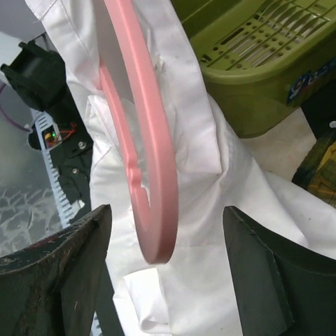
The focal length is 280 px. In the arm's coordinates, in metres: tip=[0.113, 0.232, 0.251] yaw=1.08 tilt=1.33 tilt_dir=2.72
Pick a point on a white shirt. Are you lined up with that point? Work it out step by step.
White shirt: pixel (204, 228)
Where the gripper would land if it went straight down: (209, 252)
Gap right in the image ≈ -0.003 m
Gap up in the image ≈ 0.025 m
Image right, in the arm's axes = (cos(yaw), sin(yaw)) = (cos(1.08), sin(1.08)) = (0.471, 0.882)
Image up, in the arm's axes = (-sin(yaw), cos(yaw)) = (-0.882, 0.471)
Move = gap right × image right + gap up × image up = -0.003 × (0.471, 0.882) + 0.025 × (-0.882, 0.471) = (-0.023, 0.009) m
Target = tip + move = (0.113, 0.232) + (-0.023, 0.009) = (0.090, 0.241) m
Length of the move = √((-0.023)² + 0.009²) = 0.025 m
Lined up (within 0.02 m)? 0.025 ≥ 0.02, so no
